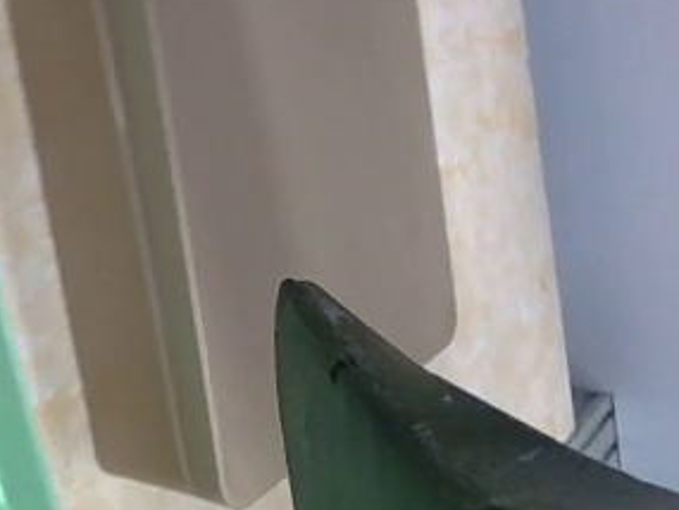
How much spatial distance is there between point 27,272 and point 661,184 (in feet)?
1.91

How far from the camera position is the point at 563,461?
9.5 cm

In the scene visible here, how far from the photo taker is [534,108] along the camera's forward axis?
80.7 cm

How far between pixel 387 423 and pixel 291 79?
1.103ft

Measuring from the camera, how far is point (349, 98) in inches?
18.19

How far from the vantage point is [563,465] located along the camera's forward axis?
0.304 ft

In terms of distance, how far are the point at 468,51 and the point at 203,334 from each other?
1.291 feet

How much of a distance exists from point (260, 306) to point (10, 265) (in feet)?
0.33

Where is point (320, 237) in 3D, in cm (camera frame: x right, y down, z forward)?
(-1.0, -0.8, 44.6)

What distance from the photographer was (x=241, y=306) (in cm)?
40.2

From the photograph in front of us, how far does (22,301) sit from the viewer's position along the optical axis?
39.4 cm

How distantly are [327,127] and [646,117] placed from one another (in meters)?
0.45

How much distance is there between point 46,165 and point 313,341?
0.950ft

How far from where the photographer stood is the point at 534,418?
2.686 feet

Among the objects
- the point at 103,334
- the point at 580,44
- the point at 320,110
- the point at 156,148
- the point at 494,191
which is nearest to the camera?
the point at 156,148

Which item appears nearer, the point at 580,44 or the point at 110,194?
the point at 110,194

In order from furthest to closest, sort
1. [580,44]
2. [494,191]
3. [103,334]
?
[580,44] → [494,191] → [103,334]

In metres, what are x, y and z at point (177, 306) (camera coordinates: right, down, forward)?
(-0.060, 0.019, 0.380)

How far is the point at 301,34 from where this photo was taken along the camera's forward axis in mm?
429

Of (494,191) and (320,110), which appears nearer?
(320,110)

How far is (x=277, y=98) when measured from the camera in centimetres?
41.6

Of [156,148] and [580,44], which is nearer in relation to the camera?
[156,148]

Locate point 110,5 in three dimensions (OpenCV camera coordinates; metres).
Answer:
(-0.080, -0.088, 0.351)
